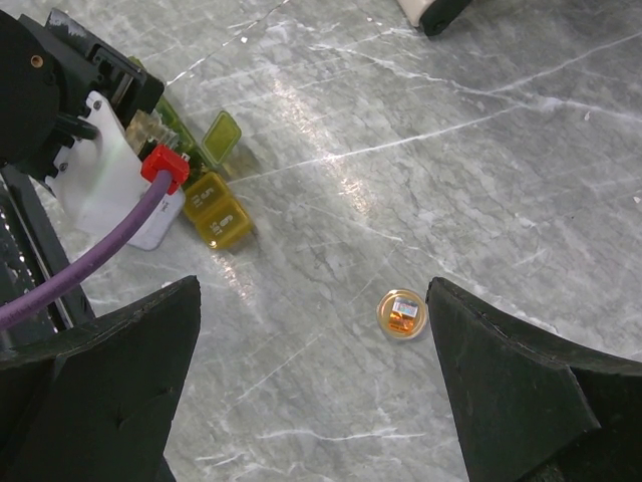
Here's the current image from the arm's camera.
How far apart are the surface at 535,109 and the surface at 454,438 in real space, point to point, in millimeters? 272 mm
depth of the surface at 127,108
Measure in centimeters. 22.8 cm
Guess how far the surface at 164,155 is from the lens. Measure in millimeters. 191 mm
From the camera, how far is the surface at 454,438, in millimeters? 296 mm
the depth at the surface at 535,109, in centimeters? 32.8 cm
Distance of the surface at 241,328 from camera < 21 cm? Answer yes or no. no
